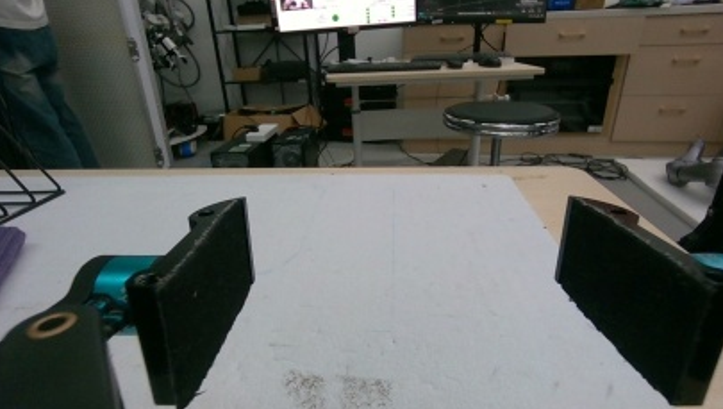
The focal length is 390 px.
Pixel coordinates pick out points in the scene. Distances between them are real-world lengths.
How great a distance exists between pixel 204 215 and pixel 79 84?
7.316ft

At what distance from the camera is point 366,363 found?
0.638 ft

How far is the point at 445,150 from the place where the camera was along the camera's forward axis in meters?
2.674

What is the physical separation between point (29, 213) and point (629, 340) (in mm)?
486

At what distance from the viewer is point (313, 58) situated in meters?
3.161

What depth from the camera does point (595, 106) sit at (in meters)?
2.395

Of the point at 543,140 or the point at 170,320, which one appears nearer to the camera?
the point at 170,320

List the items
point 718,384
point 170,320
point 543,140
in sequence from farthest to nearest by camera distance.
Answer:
point 543,140 → point 718,384 → point 170,320

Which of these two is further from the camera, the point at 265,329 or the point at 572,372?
the point at 265,329

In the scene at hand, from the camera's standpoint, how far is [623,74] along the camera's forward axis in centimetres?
222.4

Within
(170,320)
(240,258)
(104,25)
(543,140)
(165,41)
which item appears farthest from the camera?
(165,41)

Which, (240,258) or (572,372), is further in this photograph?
(572,372)

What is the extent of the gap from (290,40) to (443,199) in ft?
10.319

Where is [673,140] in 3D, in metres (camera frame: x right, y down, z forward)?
(1.898, -0.390, 2.322)

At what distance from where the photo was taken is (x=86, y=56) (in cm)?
176.9

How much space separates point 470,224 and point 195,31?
11.287ft

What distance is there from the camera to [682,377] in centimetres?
6.7

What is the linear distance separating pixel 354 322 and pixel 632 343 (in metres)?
0.160

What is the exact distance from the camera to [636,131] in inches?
92.23

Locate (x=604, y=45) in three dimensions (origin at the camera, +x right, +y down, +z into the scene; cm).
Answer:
(136.6, -89.4, 215.2)

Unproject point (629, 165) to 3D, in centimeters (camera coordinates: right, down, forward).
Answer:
(153.1, -22.4, 219.0)

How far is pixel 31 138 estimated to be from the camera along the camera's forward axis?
138.2 cm

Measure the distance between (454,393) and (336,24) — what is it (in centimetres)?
169.3
